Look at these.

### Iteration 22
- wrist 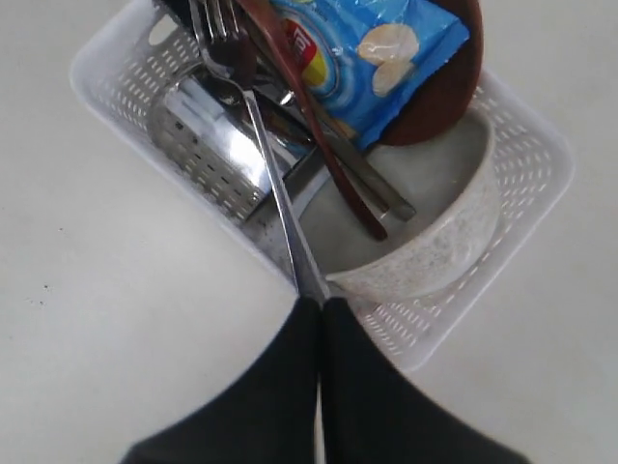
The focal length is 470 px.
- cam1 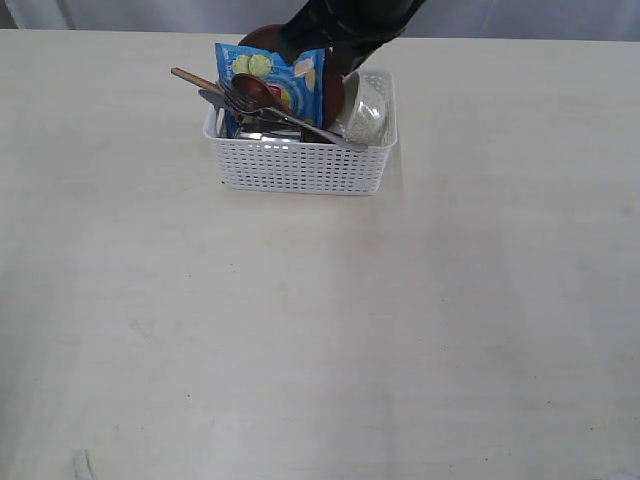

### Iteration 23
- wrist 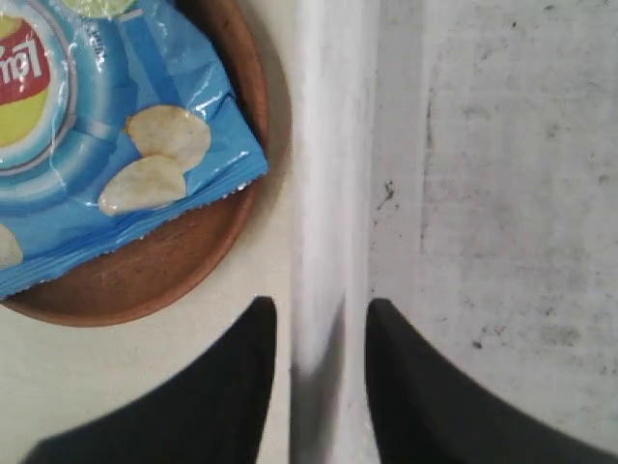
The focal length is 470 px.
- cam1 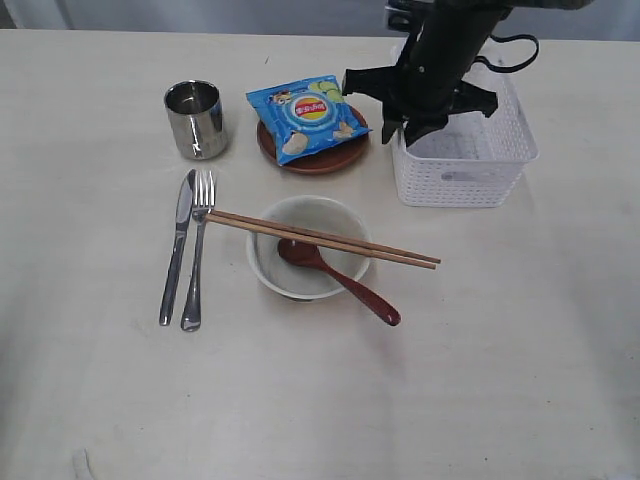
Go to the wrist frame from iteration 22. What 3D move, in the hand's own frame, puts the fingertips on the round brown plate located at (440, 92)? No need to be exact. 7 cm to the right, 5 cm up, 14 cm forward
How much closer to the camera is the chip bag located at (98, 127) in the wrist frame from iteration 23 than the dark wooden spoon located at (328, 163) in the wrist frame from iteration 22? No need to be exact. 12 cm
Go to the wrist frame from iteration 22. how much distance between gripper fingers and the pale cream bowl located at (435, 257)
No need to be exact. 11 cm
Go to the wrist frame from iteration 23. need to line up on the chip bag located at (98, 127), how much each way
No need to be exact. 6 cm to the left, 5 cm up
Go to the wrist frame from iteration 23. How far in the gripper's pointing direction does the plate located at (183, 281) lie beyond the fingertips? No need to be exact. 5 cm
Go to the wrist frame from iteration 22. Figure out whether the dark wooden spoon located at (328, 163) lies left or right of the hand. right
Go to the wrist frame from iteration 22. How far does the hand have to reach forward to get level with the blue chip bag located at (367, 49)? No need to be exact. 13 cm
